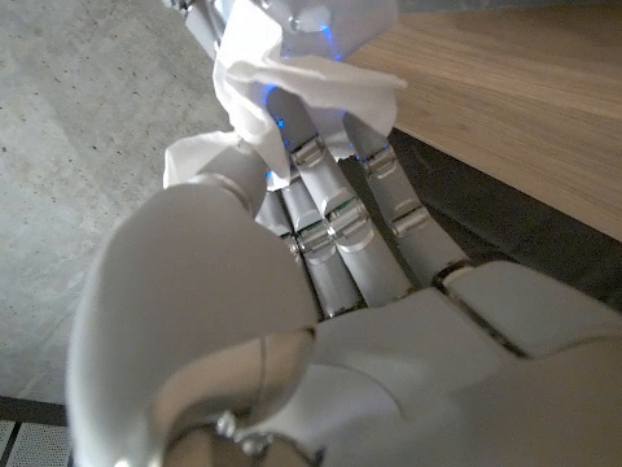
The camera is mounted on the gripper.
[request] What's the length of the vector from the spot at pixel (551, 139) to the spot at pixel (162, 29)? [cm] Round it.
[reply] 81cm
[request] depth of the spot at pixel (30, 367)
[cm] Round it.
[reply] 101cm
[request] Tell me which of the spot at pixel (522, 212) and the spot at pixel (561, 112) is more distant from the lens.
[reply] the spot at pixel (522, 212)
